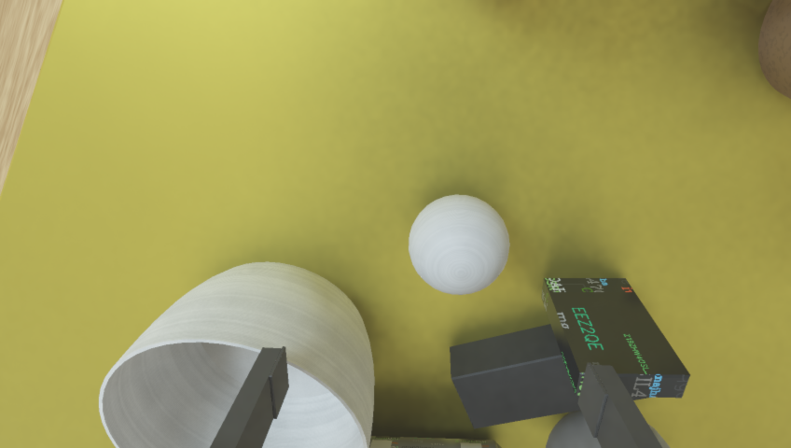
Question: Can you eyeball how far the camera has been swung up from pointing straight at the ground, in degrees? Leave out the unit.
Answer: 29

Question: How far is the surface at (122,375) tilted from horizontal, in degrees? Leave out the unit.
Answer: 89

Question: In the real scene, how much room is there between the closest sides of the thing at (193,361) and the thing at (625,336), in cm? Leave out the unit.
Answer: 8.6

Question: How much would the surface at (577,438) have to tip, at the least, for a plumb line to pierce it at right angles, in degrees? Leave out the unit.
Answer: 90

